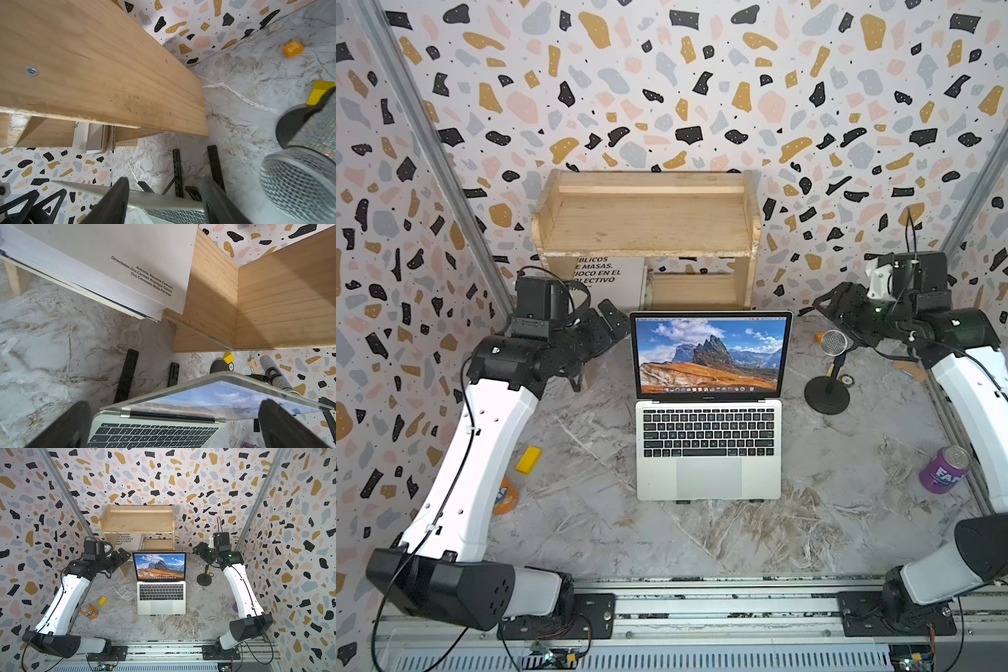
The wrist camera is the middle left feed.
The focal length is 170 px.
Along the tool axis, the black folding stand located at column 127, row 373 sits beyond the tool tip by two hundred forty-five millimetres.
The side of the gripper that the black folding stand located at column 127, row 373 is on is the left.
